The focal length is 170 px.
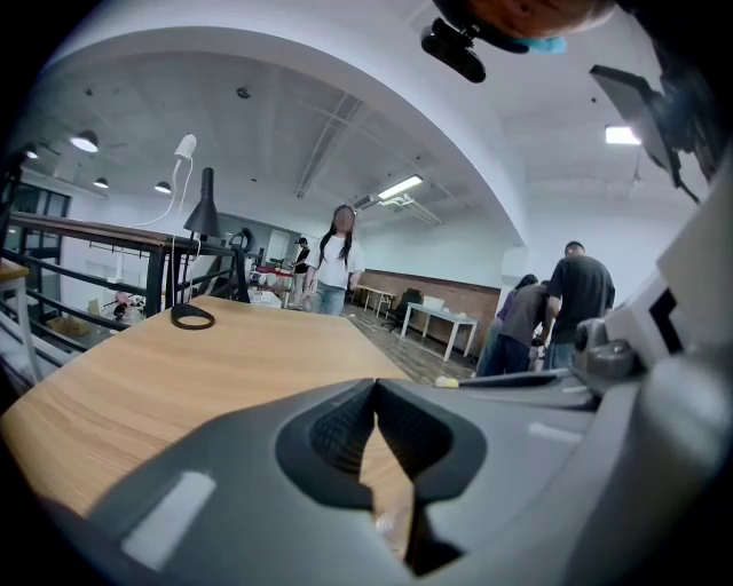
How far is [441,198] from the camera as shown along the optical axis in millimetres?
3362

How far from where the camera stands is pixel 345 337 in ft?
2.307

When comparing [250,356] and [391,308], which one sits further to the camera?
[391,308]

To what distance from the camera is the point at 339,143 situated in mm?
2581

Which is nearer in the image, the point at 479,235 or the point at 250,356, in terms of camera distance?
the point at 250,356

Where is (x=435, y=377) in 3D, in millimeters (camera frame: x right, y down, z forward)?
(834, 1105, 2016)

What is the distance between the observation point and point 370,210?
496.9 cm

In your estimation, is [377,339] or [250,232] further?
[377,339]

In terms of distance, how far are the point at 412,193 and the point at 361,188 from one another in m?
1.452

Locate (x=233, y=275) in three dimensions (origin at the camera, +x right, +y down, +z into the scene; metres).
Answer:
(-1.607, -0.194, 1.689)

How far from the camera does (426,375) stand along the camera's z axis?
2009mm

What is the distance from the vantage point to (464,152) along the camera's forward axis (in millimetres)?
1038

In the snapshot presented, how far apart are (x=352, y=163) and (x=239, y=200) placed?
3.650 meters

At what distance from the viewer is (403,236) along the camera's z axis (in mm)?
4744

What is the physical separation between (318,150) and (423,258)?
132.01 inches

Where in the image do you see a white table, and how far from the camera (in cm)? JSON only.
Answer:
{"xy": [435, 311], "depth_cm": 294.7}

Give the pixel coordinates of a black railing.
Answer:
(155, 282)

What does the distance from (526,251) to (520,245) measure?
0.420ft

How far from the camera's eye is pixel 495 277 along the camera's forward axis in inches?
105.35
